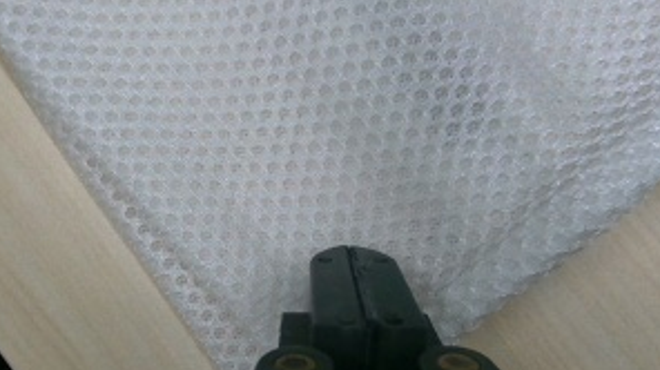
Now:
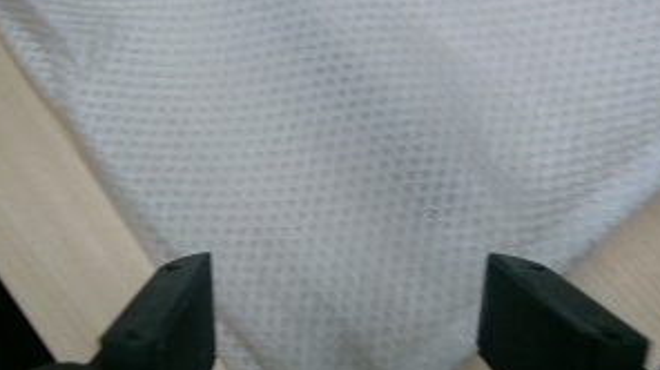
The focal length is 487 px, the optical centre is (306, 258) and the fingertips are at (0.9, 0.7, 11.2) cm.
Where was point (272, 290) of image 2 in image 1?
[239, 227]
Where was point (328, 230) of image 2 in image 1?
[315, 151]
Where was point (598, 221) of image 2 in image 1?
out of view
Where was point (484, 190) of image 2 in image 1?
[524, 96]
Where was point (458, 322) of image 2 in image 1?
[476, 271]
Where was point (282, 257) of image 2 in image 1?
[254, 185]
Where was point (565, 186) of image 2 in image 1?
[635, 91]
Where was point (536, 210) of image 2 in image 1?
[592, 125]
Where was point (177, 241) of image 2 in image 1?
[116, 164]
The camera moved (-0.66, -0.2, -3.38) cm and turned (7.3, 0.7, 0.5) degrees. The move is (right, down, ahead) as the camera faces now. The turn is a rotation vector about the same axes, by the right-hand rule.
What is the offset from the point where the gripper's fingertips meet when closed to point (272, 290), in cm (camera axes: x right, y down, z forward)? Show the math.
In image 1: (239, 227)
Lens distortion: small
With the camera's turn undone = (239, 227) rotated by (-7.3, -0.7, -0.5) degrees = (233, 290)
Disparity in x = 233 - 272 = -39 px
Pixels from centre = 233 - 306 = -73 px
Depth = (focal length × move right - pixels from centre × move ahead) / disparity = (487 × (-0.66) - (-73) × (-3.38)) / (-39) = (-321.42 - 246.74) / (-39) = -568.16 / (-39) = 14.6 cm
Right of the camera = (x - centre x) × depth / focal length = (272 - 306) × 14.6 / 487 = -1.0 cm
Down from the camera = (y - centre y) × depth / focal length = (290 - 258) × 14.6 / 487 = 1.0 cm
Offset = (right, down, depth) - fingertips = (-1.0, 1.0, 14.6) - (0.9, 0.7, 11.2) = (-1.9, 0.3, 3.4) cm
Is that point where the fingertips would close? no
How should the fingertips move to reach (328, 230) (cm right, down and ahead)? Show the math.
In image 1: (315, 151)
Lens distortion: small
With the camera's turn undone = (315, 151) rotated by (-7.3, -0.7, -0.5) degrees = (308, 215)
Disparity in x = 308 - 328 = -20 px
Pixels from centre = 308 - 306 = 2 px
Depth = (focal length × move right - pixels from centre × move ahead) / disparity = (487 × (-0.66) - 2 × (-3.38)) / (-20) = (-321.42 - (-6.76)) / (-20) = -314.66 / (-20) = 15.7 cm
Right of the camera = (x - centre x) × depth / focal length = (328 - 306) × 15.7 / 487 = 0.7 cm
Down from the camera = (y - centre y) × depth / focal length = (230 - 258) × 15.7 / 487 = -0.9 cm
Offset = (right, down, depth) - fingertips = (0.7, -0.9, 15.7) - (0.9, 0.7, 11.2) = (-0.2, -1.6, 4.5) cm
Is that point where the fingertips would close? no
